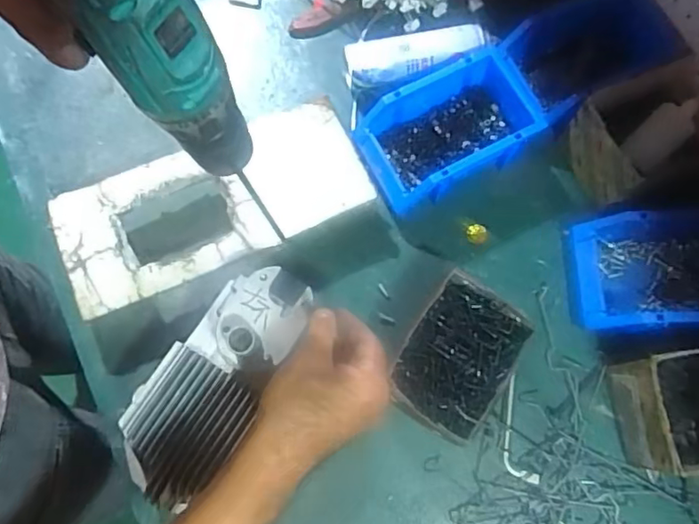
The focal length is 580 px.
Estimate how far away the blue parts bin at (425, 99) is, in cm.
65.9
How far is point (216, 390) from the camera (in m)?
0.481
